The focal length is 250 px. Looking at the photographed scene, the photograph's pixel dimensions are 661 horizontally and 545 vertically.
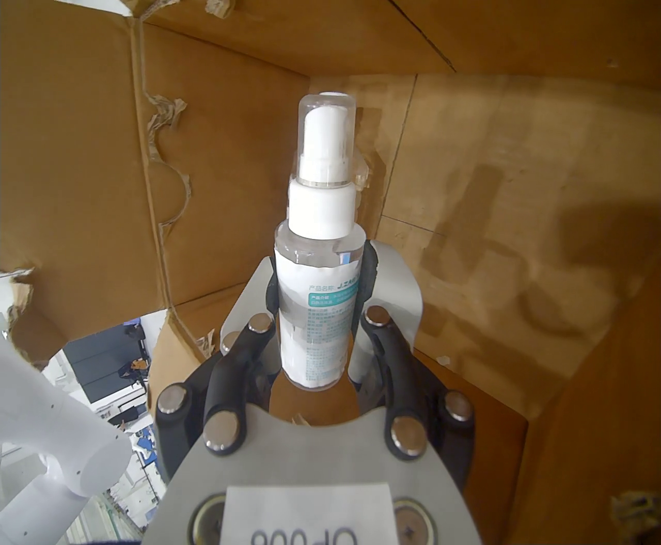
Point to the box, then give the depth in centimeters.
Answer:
(490,205), 16.0 centimeters

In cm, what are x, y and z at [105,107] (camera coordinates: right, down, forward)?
(-13.8, -10.2, 15.0)

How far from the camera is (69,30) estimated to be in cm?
12.1

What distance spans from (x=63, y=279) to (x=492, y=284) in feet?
1.003

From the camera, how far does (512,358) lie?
17.3 cm

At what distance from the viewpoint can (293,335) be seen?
11.6 centimetres

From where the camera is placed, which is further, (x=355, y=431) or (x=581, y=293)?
(x=581, y=293)

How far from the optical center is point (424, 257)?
0.199 meters

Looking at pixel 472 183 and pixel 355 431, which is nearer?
pixel 355 431

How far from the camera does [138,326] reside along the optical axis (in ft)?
14.334

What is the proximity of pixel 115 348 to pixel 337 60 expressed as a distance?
5.525 meters

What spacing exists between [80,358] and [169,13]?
17.867 ft

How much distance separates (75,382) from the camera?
12.424 feet

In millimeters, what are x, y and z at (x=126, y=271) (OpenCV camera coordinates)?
(-156, 5, 198)

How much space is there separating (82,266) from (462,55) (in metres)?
0.285

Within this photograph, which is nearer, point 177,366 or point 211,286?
point 177,366

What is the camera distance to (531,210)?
146 mm

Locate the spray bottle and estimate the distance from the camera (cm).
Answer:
(320, 290), 10.0 cm

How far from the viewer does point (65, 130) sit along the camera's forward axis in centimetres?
14.1
